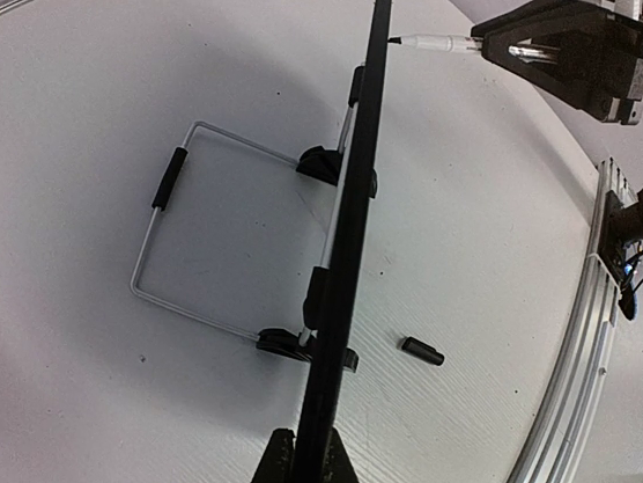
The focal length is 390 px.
which one is more distant the spot at pixel [464, 285] or the spot at pixel [95, 209] Answer: The spot at pixel [464, 285] is further.
So is the spot at pixel [556, 294] further from the camera than 800 millimeters, would you say? (yes/no) Answer: No.
Is the spot at pixel [36, 184] out past 500 millimeters from the camera? (yes/no) Answer: No.
